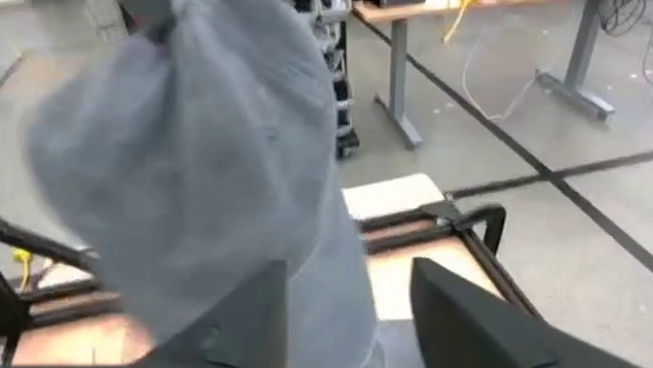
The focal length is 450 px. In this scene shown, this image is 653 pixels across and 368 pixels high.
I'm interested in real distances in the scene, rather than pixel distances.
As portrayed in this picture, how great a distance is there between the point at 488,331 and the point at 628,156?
2936 millimetres

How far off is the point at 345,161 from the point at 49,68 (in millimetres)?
3061

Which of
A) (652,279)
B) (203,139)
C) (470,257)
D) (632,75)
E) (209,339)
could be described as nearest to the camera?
(209,339)

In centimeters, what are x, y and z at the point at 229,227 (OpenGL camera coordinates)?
(-3.8, -1.7, -17.2)

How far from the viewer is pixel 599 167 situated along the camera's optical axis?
8.036 feet

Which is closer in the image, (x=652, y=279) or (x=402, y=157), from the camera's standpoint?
(x=652, y=279)

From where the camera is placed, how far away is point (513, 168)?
248.7cm

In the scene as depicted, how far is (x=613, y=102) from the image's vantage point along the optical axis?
3.021 m

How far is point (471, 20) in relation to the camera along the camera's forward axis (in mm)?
4488

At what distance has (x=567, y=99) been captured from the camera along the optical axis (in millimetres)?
3084

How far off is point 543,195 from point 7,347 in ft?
7.452

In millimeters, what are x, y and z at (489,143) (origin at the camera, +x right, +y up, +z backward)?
(958, 235, -2703)

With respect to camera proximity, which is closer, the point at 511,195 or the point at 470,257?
the point at 470,257

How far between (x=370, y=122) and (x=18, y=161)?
2241 millimetres

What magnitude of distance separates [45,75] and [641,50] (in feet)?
16.118

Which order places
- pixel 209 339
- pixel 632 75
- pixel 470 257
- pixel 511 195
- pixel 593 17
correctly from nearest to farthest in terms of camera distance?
pixel 209 339 → pixel 470 257 → pixel 511 195 → pixel 593 17 → pixel 632 75

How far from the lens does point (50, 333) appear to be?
2.184 ft

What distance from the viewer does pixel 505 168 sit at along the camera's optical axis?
2.492 meters

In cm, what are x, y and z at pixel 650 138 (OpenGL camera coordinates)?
(184.6, 25.9, -264.5)

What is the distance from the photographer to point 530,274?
1.851 m

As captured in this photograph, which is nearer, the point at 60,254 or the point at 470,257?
the point at 60,254

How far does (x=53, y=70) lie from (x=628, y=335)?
4.475m

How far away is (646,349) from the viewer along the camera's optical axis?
154.6 centimetres
